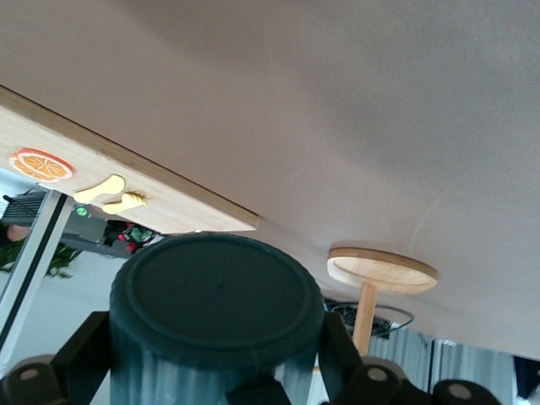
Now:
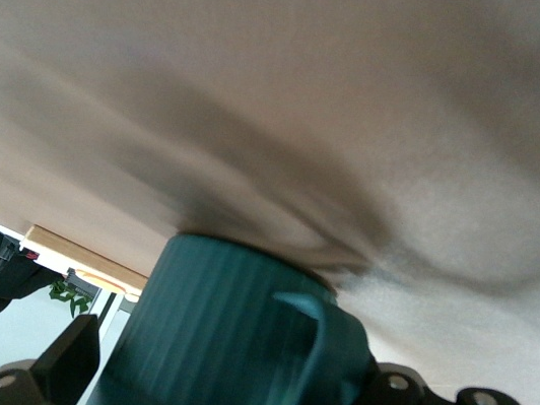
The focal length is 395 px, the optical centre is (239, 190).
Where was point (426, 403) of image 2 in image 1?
on the gripper
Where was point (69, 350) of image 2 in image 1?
on the gripper
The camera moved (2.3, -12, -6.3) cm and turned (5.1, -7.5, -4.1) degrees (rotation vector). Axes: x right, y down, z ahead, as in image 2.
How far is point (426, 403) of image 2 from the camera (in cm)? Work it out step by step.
In image 1: it moves with the camera, so can't triangulate
Depth ≈ 10.1 cm
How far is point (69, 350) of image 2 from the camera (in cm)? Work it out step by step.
In image 1: it moves with the camera, so can't triangulate
Depth ≈ 12.4 cm
